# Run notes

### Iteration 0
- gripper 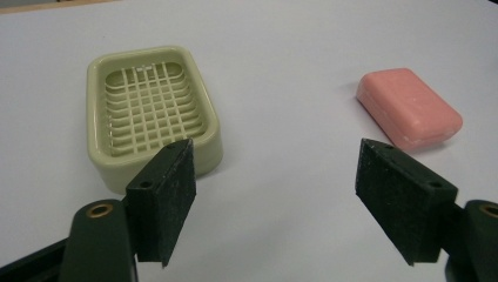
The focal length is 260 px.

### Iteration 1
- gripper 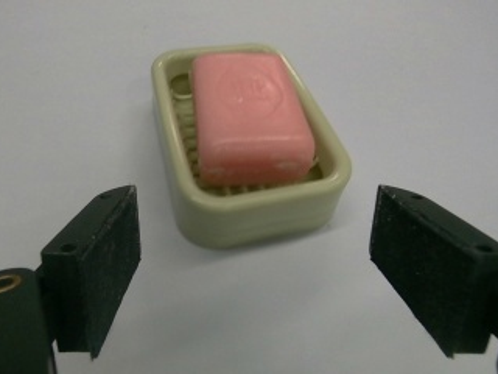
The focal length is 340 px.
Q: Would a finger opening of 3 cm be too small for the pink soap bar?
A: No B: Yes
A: B: Yes
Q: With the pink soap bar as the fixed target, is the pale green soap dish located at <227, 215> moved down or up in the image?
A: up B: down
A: A: up
